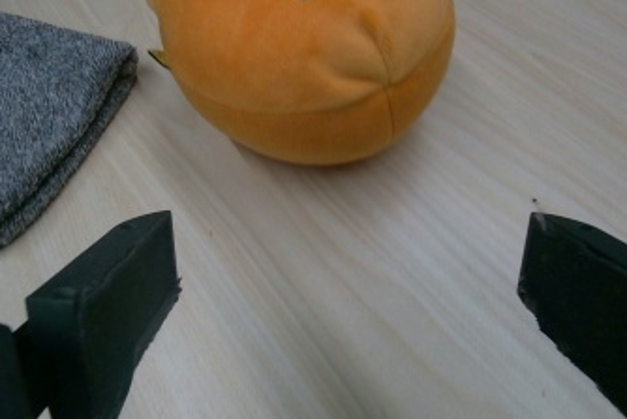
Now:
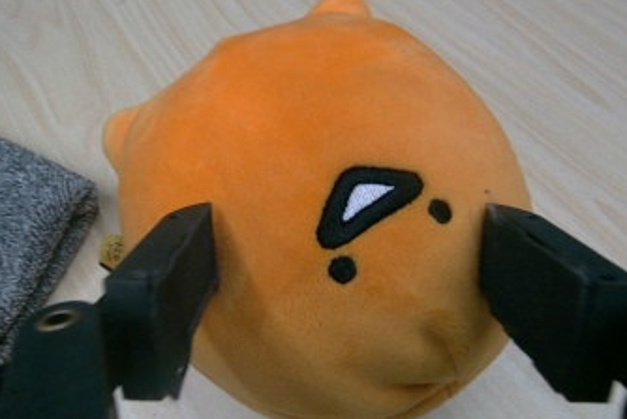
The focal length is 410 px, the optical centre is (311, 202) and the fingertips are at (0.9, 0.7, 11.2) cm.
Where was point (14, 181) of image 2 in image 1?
[74, 46]
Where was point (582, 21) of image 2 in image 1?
out of view
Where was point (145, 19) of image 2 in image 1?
out of view
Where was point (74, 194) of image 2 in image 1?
[121, 50]
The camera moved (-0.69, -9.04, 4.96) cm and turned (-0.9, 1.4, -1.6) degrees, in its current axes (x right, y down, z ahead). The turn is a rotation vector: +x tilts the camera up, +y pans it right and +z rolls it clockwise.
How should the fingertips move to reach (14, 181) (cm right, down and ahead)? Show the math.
Match in image 1: (74, 46)
Lens distortion: small
Without the rotation = (74, 46) rotated by (0.9, -1.4, 1.6) degrees = (64, 29)
Parallax in y = 29 − 181 = -152 px
Pixels from centre = 29 − 202 = -173 px
Depth = (focal length × move down − pixels from centre × move ahead) / parallax = (410 × (-9.04) − (-173) × 4.96) / (-152) = (-3706.4 − (-858.08)) / (-152) = -2848.32 / (-152) = 18.7 cm
Right of the camera ≈ -13.7 cm
Down from the camera ≈ -1.0 cm
From the fingertips = (right, down, depth) − fingertips = (-13.7, -1.0, 18.7) − (0.9, 0.7, 11.2) = (-14.6, -1.7, 7.5) cm
Between the fingers? no
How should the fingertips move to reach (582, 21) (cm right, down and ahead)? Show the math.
Match in image 1: out of view, so can't triangulate
Depth by eye ≈ 26.0 cm
Right of the camera ≈ 17.5 cm
Down from the camera ≈ -11.6 cm
From the fingertips = (right, down, depth) − fingertips = (17.5, -11.6, 26.0) − (0.9, 0.7, 11.2) = (16.6, -12.3, 14.8) cm
Between the fingers? no
